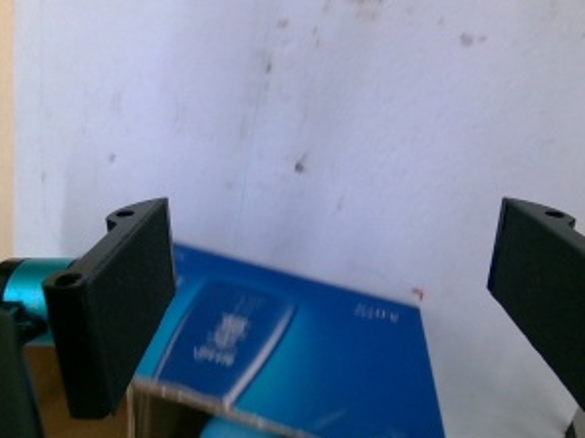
**Can you tell how far the point at [268, 104] is from the camera? Give it in cm.**
32.1 centimetres

**Looking at this photo, what's the depth of the point @ [312, 349]? Give it in cm.**
26.4 centimetres

**I want to know how far the point at [403, 433] is from the camera. Give it in cm.**
21.4 centimetres

**how far between the point at [268, 104] and the point @ [312, 349]
Give it in cm.**
17.8 centimetres

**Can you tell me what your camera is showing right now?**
Two black gripper fingers frame a blue printed box with an open side, set against a pale, speckled surface, with a shiny teal cylindrical object and something brown at the lower left.

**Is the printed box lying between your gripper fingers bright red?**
No, the printed box is blue.

